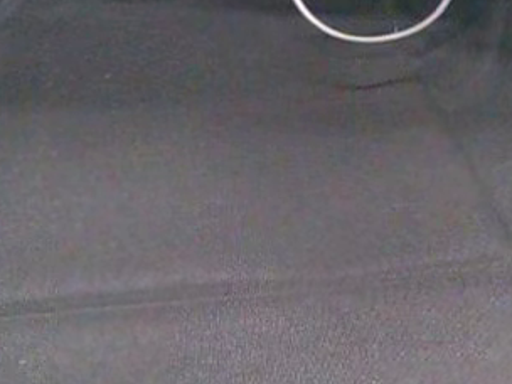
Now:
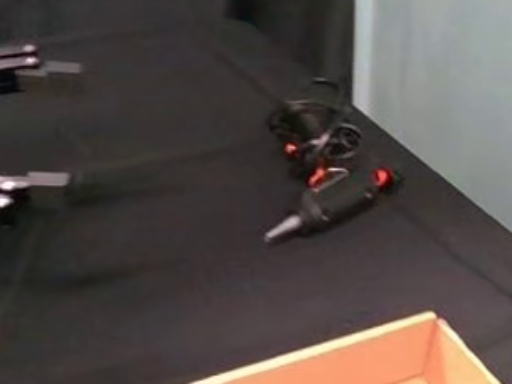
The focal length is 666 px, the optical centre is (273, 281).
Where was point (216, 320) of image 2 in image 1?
out of view
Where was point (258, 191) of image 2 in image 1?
out of view
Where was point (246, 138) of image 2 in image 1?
out of view
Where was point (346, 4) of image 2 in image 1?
out of view
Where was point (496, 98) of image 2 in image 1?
out of view
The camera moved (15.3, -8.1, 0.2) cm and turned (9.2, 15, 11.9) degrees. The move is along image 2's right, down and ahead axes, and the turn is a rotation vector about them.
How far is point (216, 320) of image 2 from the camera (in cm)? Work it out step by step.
Match in image 1: out of view, so can't triangulate
Estimated depth ≈ 37.7 cm
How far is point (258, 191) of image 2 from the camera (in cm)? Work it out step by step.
Match in image 1: out of view, so can't triangulate
Estimated depth ≈ 48.4 cm
